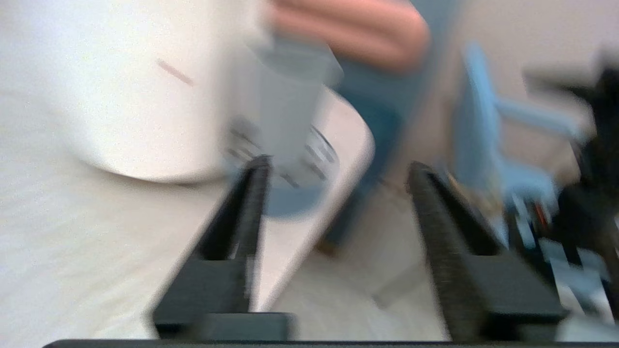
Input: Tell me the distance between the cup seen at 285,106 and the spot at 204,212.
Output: 147 mm
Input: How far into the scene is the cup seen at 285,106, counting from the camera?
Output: 282 mm
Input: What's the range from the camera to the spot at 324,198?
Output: 391 mm
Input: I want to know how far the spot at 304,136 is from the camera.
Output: 311 mm
